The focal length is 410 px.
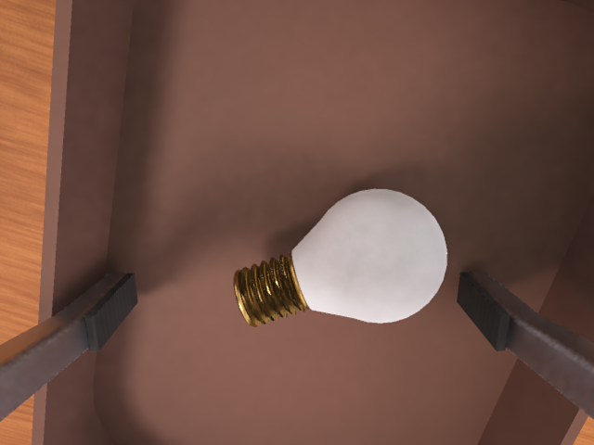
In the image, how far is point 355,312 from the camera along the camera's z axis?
0.100 m

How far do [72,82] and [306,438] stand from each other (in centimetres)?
13.5

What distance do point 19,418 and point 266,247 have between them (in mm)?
117

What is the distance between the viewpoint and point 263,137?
117mm

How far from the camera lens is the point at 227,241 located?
0.416 ft

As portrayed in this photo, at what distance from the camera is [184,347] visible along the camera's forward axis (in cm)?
13.8

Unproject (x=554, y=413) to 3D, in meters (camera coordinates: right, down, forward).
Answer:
(0.073, 0.054, 0.116)

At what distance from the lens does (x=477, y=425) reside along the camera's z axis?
146 millimetres

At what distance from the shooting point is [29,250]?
132 mm

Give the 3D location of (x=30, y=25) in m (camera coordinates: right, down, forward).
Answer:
(-0.073, -0.054, 0.113)

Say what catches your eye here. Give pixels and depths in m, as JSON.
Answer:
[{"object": "bulb", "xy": [353, 264], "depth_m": 0.093}, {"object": "tray", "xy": [254, 164], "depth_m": 0.120}]

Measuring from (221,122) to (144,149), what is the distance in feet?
0.079

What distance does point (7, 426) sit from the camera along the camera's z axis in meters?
0.153

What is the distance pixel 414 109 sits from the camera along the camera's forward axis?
0.376 ft
